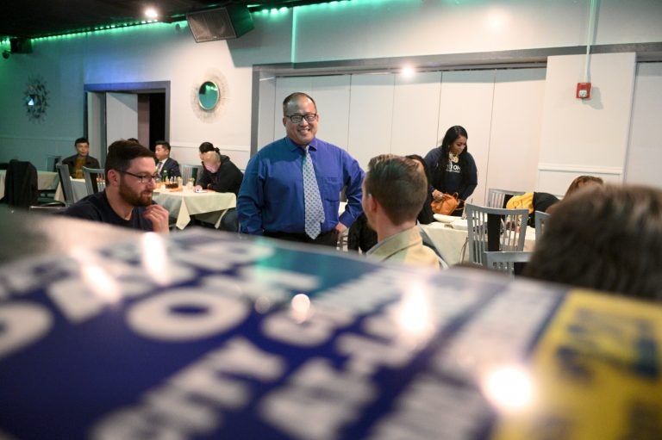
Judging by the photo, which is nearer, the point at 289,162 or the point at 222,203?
the point at 289,162

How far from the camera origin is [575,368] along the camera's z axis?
0.34 metres

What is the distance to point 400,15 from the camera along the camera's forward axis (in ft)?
19.9

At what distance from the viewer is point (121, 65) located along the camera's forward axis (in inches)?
344

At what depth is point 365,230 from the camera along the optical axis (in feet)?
9.77

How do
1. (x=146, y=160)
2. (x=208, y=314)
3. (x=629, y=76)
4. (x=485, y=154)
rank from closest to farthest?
1. (x=208, y=314)
2. (x=146, y=160)
3. (x=629, y=76)
4. (x=485, y=154)

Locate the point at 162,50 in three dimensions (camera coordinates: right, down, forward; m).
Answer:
(-2.75, -2.77, 8.23)

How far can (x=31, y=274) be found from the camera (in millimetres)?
505

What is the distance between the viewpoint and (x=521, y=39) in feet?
17.7

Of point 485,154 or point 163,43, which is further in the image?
point 163,43

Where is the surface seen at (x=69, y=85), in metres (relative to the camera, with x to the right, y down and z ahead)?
(-4.92, -2.53, 9.49)

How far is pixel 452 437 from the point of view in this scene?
11.4 inches

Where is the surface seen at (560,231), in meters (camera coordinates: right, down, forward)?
(0.32, 0.02, 0.70)

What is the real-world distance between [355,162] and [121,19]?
6.92 m

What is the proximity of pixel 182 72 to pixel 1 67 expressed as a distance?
532cm

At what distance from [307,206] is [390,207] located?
0.92 meters

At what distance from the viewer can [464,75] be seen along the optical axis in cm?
593

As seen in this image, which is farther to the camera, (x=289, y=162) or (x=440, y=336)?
(x=289, y=162)

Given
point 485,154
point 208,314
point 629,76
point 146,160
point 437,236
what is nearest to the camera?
point 208,314

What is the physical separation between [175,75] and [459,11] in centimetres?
462

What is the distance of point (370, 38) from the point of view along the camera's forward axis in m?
6.30

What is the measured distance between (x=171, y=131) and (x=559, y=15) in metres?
5.81

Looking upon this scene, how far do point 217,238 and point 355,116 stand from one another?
6269 mm
